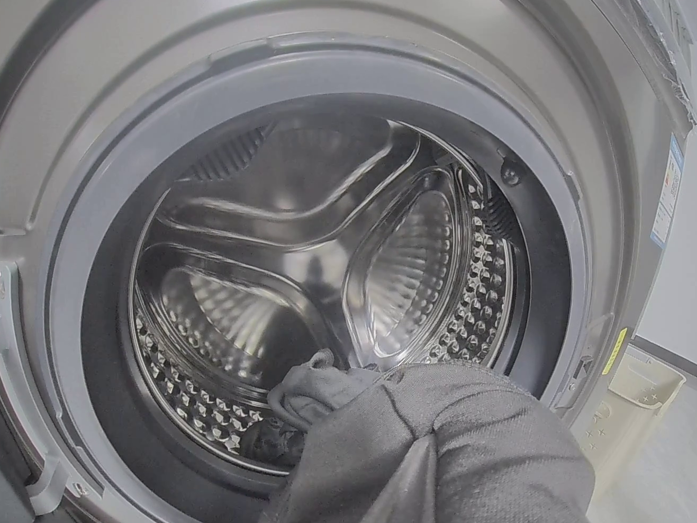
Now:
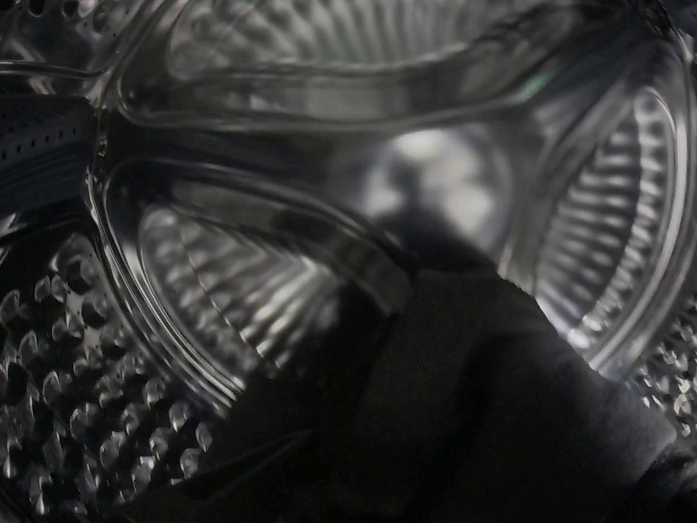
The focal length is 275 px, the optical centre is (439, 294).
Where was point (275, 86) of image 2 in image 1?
[247, 221]
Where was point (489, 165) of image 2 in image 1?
[338, 255]
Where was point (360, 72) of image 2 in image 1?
[285, 219]
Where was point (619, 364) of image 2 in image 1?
[427, 337]
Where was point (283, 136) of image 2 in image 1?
[254, 245]
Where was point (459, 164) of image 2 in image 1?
[326, 256]
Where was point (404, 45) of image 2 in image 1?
[302, 208]
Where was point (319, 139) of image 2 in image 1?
[270, 247]
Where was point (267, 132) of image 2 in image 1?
[246, 242]
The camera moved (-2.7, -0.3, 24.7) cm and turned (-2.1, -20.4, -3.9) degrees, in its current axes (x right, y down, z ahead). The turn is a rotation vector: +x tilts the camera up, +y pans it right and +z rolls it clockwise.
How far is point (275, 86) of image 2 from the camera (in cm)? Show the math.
In image 1: (247, 221)
Lens distortion: too large to triangulate
Depth ≈ 11.5 cm
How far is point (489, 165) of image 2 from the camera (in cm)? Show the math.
In image 1: (338, 255)
Lens distortion: too large to triangulate
Depth ≈ 13.8 cm
